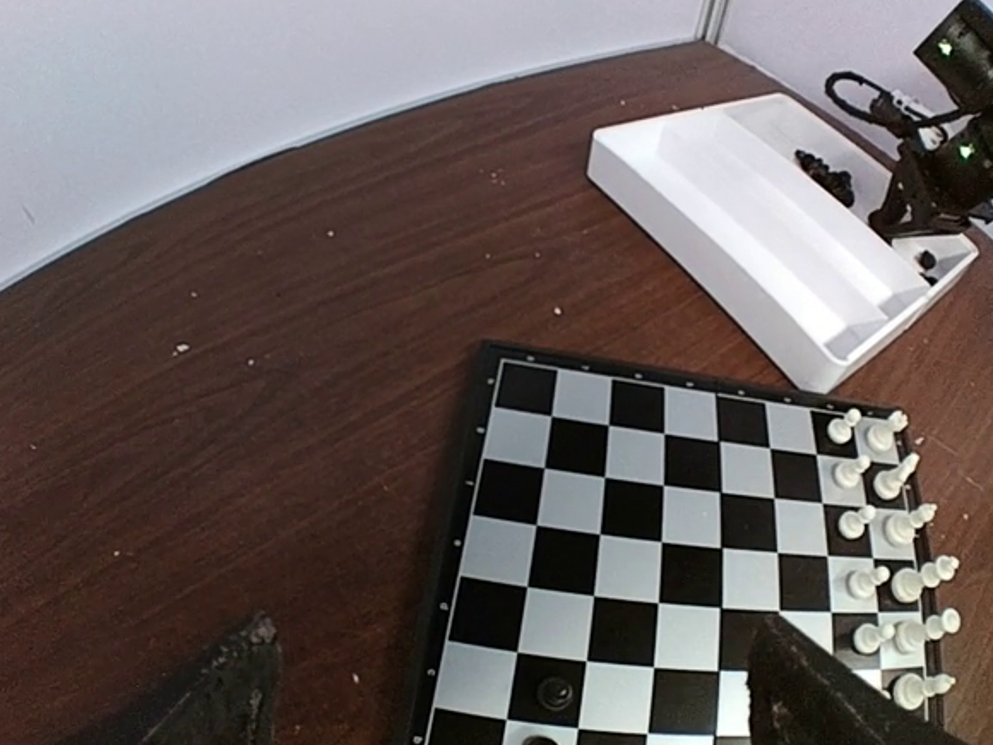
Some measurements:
Distance from the fingertips to the board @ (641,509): 0.199 meters.
